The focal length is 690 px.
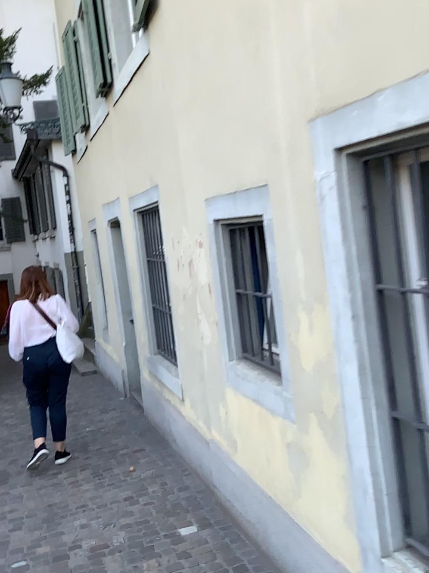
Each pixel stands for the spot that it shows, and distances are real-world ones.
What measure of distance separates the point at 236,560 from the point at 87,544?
961mm

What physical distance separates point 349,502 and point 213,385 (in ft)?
6.01

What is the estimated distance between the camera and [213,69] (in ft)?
10.9

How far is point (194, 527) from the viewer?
4010 millimetres

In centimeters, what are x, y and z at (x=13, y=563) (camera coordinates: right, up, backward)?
(-111, -152, -391)

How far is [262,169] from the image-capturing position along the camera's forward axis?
2869mm

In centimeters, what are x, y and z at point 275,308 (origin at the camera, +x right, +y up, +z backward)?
(26, -9, -298)

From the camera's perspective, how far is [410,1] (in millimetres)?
1660

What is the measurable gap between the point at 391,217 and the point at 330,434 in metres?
0.85

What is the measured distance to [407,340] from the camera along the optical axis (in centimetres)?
223

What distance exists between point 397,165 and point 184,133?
2.06 metres

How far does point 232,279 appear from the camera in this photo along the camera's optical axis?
3.75m

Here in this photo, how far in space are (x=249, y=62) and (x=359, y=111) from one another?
0.99 m

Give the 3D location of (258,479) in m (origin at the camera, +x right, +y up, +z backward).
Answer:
(0.23, -0.98, -3.56)

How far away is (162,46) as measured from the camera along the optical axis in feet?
14.3

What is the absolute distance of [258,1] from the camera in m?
2.65

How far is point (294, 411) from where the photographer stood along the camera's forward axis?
2.92 meters

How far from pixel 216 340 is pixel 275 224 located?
54.7 inches
